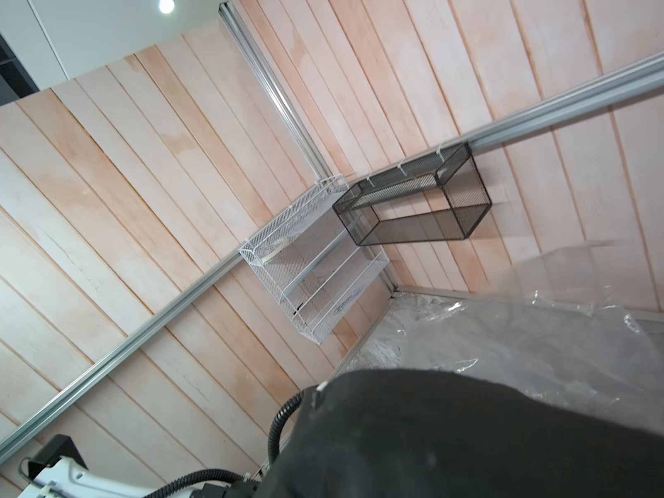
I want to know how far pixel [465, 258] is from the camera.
around 74.1 centimeters
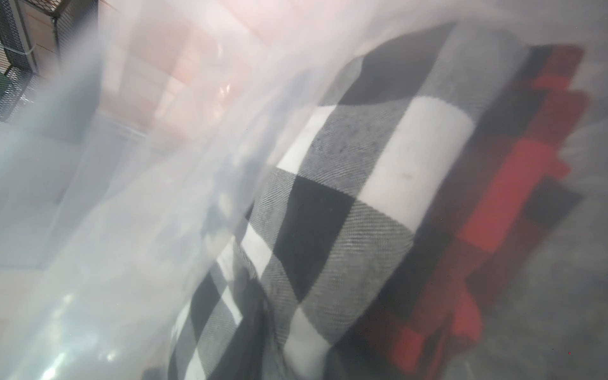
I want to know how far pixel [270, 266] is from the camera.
around 9.2 centimeters
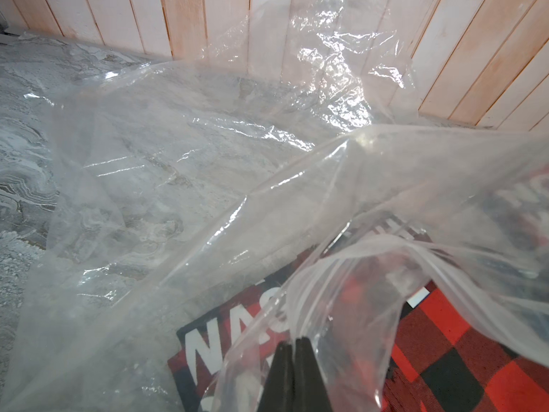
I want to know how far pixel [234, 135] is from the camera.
around 35.2 centimeters
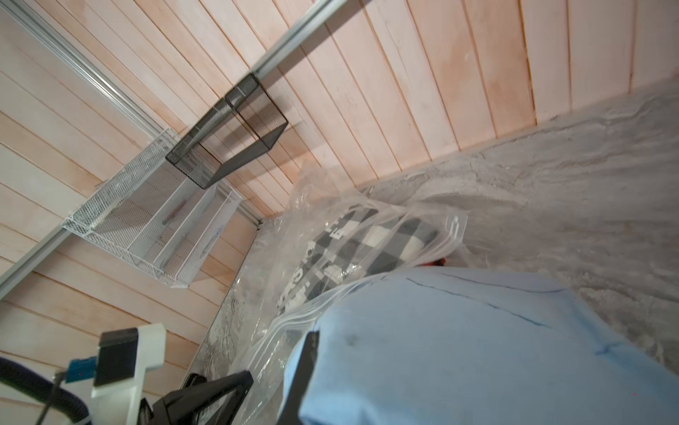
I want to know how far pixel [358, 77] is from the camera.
around 51.3 centimeters
